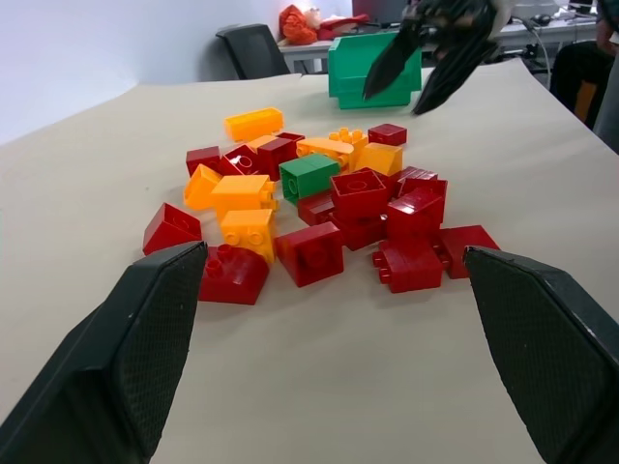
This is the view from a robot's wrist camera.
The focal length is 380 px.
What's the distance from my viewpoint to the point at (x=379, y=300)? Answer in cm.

Close to 20.9 cm.

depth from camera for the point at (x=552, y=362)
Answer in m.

It's 0.068 m away.

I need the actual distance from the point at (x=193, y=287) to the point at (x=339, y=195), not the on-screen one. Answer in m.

About 0.155 m.

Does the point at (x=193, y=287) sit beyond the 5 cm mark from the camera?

yes

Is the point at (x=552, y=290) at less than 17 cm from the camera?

yes

